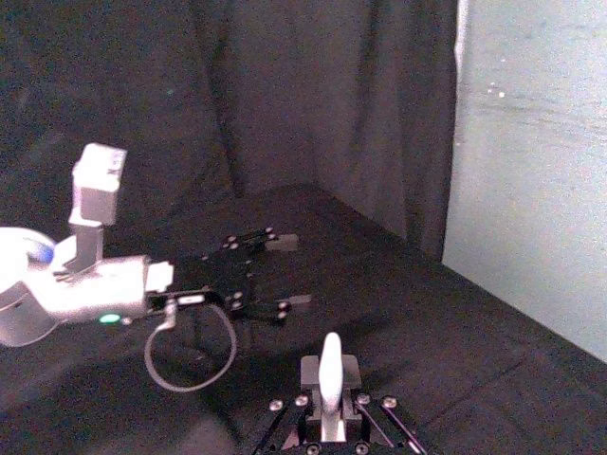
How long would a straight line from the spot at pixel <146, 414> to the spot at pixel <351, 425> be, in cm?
32.6 centimeters.
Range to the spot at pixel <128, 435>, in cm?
36.1 centimeters.
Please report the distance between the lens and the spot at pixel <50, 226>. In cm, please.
72.5 centimeters.
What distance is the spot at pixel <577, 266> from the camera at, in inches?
26.7 inches.
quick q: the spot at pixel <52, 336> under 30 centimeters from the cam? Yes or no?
No.
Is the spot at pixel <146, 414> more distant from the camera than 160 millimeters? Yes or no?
Yes.
